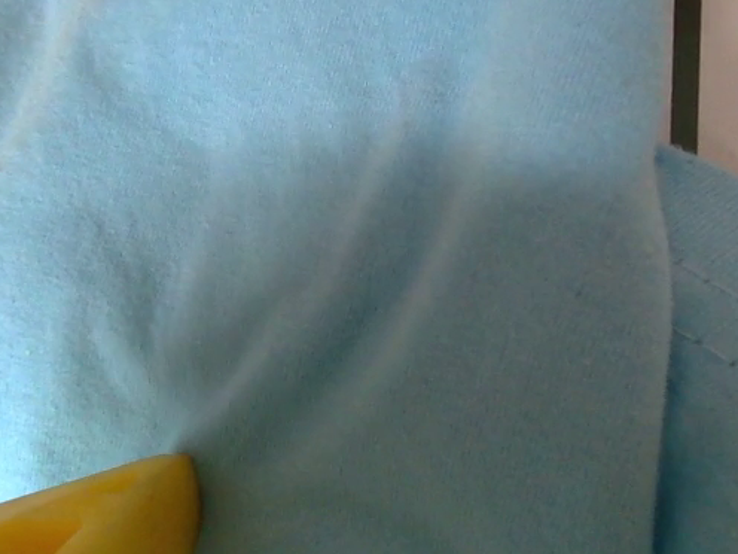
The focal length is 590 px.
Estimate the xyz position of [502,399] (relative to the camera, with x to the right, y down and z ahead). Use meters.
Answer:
(0.018, 0.017, 0.079)

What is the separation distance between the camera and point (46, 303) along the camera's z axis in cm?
11.5

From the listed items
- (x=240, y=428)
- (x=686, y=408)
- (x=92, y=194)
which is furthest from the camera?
(x=92, y=194)

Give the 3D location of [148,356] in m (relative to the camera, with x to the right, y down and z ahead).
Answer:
(-0.040, 0.014, 0.107)

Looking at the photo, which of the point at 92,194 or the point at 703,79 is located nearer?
the point at 703,79

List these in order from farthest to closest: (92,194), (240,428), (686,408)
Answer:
(92,194), (240,428), (686,408)

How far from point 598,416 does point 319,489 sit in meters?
0.041

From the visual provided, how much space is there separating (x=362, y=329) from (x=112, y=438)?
2.02 inches

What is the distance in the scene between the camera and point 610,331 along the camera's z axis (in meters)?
0.077

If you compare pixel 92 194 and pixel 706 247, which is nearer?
pixel 706 247

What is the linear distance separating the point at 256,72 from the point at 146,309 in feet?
0.160

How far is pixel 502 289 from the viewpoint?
8.3cm

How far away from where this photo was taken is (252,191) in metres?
0.107

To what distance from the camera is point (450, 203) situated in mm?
90

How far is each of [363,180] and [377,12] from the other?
31 mm

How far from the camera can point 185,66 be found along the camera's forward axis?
116 millimetres

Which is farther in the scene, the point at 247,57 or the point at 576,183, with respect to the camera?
the point at 247,57

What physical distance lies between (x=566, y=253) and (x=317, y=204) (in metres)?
0.042

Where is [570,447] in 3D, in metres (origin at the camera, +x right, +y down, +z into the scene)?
(0.026, 0.022, 0.075)

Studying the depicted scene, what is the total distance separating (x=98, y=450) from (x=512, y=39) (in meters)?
0.100

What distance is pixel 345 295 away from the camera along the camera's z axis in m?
0.094

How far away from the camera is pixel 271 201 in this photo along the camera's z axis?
0.105 metres

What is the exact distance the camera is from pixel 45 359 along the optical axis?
0.113m
